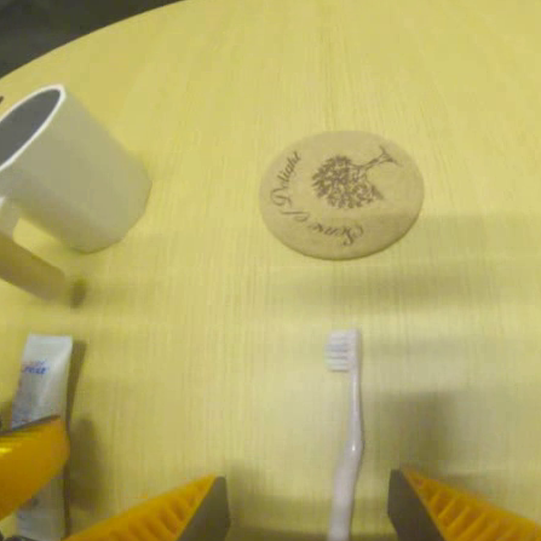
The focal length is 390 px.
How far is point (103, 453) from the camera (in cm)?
17.1
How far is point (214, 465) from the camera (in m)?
0.16
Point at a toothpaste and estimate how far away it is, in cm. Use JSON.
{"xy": [46, 351], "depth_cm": 17.5}
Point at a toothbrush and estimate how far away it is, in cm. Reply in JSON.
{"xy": [343, 351], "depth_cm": 17.0}
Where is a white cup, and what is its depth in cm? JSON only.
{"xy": [52, 166], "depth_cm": 13.8}
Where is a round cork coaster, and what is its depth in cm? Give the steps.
Location: (343, 190)
Opposite edges: (260, 199), (422, 191)
Size in pixels = √((422 − 260)² + (199 − 191)²) = 162 px
Actual size ≈ 8.5 cm
Distance = focal length × actual size / size in pixels = 390 × 8.5 / 162 = 20.5 cm
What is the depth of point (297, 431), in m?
0.16
